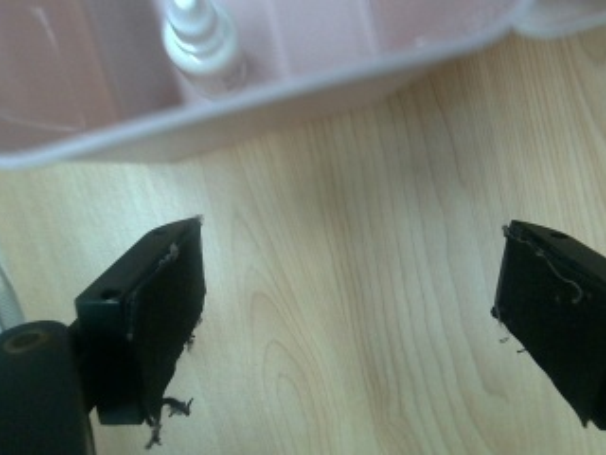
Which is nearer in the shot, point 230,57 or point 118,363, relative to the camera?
point 118,363

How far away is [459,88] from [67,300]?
0.24 metres

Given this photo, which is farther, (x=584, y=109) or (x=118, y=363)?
(x=584, y=109)

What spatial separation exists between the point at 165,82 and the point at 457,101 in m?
0.16

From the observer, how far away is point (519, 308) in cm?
9.1

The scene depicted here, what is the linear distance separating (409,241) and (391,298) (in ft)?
0.11

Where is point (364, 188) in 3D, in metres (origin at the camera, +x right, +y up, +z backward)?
(0.034, 0.022, -0.230)

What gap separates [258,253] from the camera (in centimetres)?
23.0

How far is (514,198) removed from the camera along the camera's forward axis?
23.6 cm

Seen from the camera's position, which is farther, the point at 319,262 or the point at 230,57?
the point at 319,262

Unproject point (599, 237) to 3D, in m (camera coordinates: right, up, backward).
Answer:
(0.179, -0.006, -0.243)

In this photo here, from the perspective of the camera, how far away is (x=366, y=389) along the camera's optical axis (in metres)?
0.24

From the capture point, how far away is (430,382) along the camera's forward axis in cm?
24.8

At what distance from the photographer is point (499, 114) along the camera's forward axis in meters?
0.23

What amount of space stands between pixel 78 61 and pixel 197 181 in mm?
82

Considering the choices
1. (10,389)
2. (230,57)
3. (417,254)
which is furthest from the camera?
(417,254)

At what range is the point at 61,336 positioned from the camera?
2.49 inches

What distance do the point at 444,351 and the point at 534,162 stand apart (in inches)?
4.85

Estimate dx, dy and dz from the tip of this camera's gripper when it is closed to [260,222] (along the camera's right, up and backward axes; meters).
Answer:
(-0.034, 0.009, -0.116)

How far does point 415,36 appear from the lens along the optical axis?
0.21 m

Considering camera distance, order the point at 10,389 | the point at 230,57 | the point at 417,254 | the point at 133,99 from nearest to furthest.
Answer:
the point at 10,389, the point at 230,57, the point at 133,99, the point at 417,254

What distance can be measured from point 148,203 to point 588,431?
30.5cm

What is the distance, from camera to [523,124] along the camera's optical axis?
9.11 inches

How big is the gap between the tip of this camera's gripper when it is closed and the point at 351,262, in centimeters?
12.4

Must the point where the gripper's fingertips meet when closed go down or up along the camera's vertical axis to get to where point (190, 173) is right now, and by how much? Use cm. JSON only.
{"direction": "up", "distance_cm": 3.5}

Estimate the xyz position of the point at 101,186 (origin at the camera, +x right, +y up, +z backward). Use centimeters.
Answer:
(-10.7, 2.2, -21.9)

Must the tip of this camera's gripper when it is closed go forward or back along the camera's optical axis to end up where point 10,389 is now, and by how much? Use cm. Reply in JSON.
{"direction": "back", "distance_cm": 5.9}
